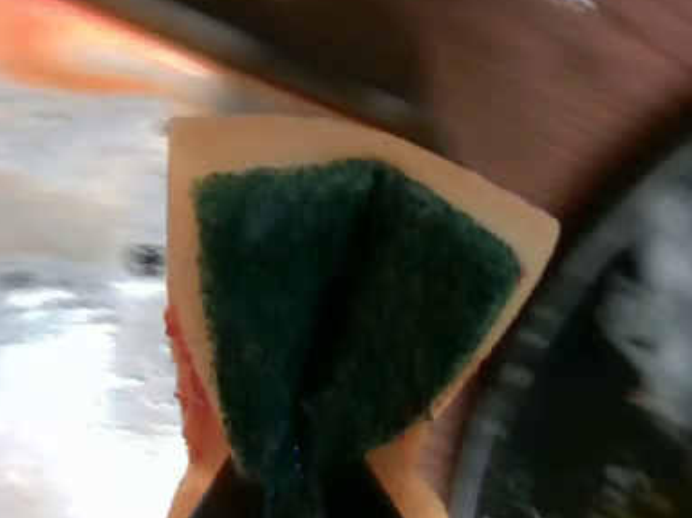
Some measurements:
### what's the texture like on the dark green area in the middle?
rough and fuzzy

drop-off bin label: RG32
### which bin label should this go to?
RG32

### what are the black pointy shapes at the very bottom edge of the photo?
the gripper's tips

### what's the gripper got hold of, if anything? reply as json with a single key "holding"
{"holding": "a folded, sponge-like piece"}

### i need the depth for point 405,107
0.20 m.

